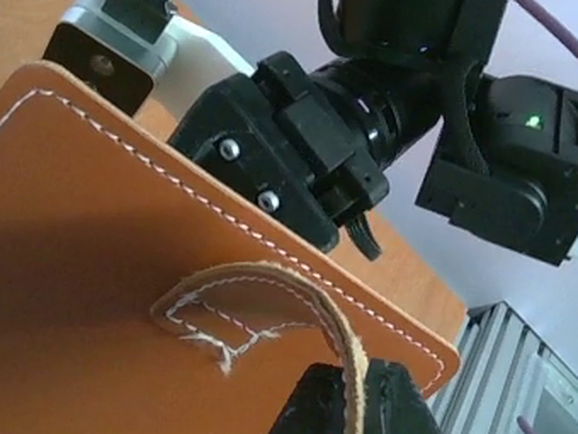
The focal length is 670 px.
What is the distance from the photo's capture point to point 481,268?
78.9 cm

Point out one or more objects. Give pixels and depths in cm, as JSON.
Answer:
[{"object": "card holder", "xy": [68, 268], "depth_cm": 12.2}]

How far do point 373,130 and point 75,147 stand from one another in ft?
0.578

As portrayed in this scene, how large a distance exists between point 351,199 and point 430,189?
66 millimetres

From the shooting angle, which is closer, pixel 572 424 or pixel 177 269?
pixel 177 269

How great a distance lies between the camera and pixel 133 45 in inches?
9.85

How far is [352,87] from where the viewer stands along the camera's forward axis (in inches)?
10.87

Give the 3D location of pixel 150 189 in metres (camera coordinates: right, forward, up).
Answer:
(-0.023, 0.115, 0.005)

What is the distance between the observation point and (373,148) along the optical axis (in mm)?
270

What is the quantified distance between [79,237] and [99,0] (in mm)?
156

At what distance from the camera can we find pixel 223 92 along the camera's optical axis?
8.53 inches

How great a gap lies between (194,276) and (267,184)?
0.101 metres

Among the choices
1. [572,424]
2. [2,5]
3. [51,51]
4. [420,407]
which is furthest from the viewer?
[572,424]

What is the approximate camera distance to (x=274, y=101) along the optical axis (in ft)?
0.761

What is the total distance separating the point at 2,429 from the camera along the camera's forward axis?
14.2 centimetres

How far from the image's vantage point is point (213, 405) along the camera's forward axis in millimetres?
145

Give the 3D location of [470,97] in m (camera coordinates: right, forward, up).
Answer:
(0.077, 0.274, 0.050)

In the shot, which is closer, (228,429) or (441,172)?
(228,429)
